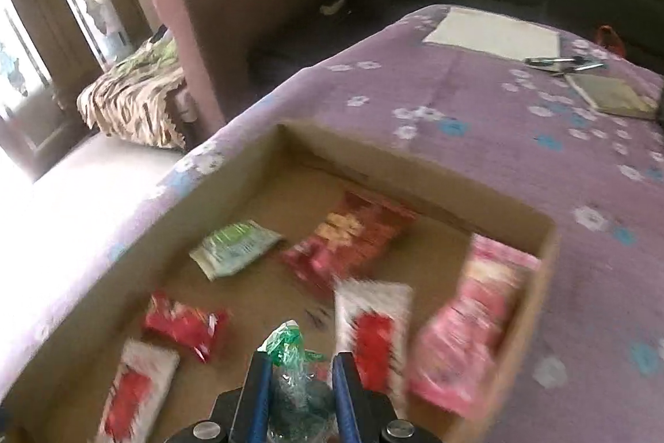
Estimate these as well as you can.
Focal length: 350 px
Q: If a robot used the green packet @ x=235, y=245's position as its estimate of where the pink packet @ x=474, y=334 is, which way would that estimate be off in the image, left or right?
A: Left
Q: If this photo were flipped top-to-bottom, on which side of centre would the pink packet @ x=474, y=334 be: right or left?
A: Right
